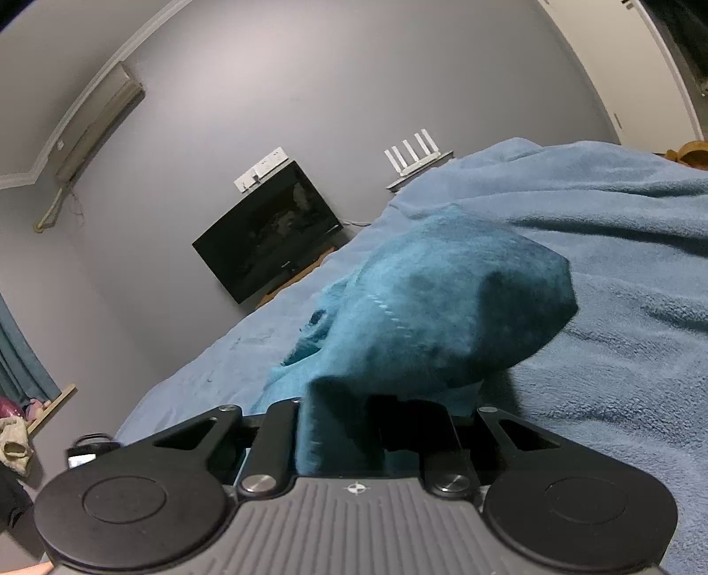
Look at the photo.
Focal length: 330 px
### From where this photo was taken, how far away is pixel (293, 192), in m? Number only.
1.78

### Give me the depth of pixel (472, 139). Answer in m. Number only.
1.81

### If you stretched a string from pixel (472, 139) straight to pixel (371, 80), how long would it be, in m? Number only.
0.73

